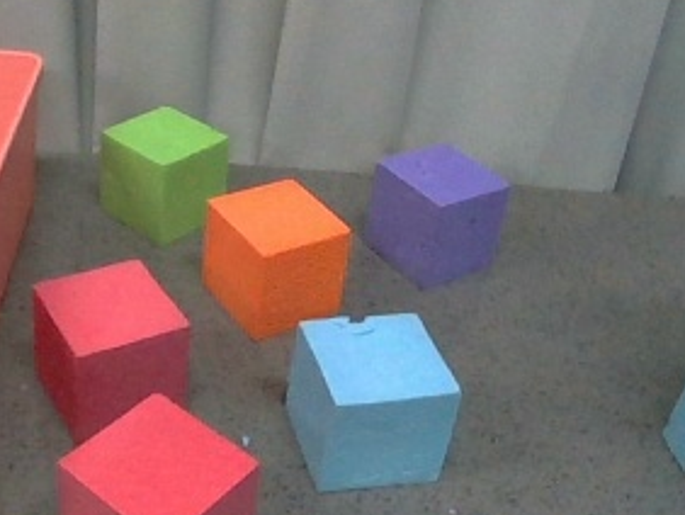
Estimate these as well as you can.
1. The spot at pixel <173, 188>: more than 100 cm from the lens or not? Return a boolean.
false
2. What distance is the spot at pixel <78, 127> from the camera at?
The spot at pixel <78, 127> appears at a camera distance of 0.712 m.
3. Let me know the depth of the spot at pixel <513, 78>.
The estimated depth of the spot at pixel <513, 78> from the camera is 0.706 m.
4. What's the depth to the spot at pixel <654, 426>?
The spot at pixel <654, 426> lies at roughly 0.549 m from the camera.
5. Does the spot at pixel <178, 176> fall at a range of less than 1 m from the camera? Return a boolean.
true
